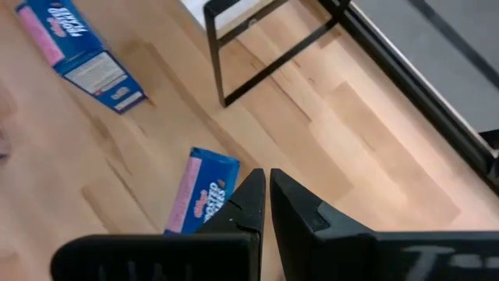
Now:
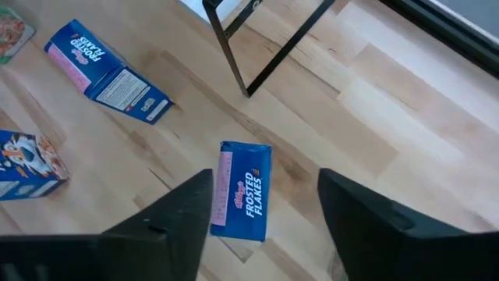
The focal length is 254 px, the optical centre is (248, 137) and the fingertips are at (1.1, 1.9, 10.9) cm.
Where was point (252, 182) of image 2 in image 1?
[215, 193]
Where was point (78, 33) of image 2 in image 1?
[59, 2]
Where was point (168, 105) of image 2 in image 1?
[140, 98]
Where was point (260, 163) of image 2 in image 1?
[226, 175]
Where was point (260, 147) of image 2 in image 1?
[229, 160]
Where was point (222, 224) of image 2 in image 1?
[177, 231]
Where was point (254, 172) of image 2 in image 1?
[219, 183]
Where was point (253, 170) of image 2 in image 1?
[218, 181]
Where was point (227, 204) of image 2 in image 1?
[186, 212]
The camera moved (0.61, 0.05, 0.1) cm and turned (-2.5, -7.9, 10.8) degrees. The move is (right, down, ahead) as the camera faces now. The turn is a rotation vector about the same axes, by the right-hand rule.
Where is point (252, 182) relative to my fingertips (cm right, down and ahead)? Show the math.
Match in image 1: (215, 193)
Lens distortion: small
With the camera's turn undone = (215, 193) rotated by (2.5, 7.9, -10.8) degrees = (260, 183)
Disparity in x = 260 - 252 = 8 px, too small to triangulate
Depth by eye ≈ 18.5 cm
Right of the camera = (x - centre x) * depth / focal length = (252 - 248) * 18.5 / 254 = 0.3 cm
Down from the camera = (y - centre y) * depth / focal length = (182 - 137) * 18.5 / 254 = 3.3 cm
From the fingertips = (right, down, depth) - fingertips = (0.3, 3.3, 18.5) - (1.1, 1.9, 10.9) = (-0.8, 1.4, 7.6) cm
Between the fingers? no
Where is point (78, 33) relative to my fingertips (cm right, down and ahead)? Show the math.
Match in image 1: (59, 2)
Lens distortion: small
With the camera's turn undone = (59, 2) rotated by (2.5, 7.9, -10.8) degrees = (85, 33)
Disparity in x = 85 - 78 = 7 px, too small to triangulate
Depth by eye ≈ 22.2 cm
Right of the camera ≈ -15.0 cm
Down from the camera ≈ -9.3 cm
From the fingertips = (right, down, depth) - fingertips = (-15.0, -9.3, 22.2) - (1.1, 1.9, 10.9) = (-16.1, -11.2, 11.3) cm
Between the fingers? no
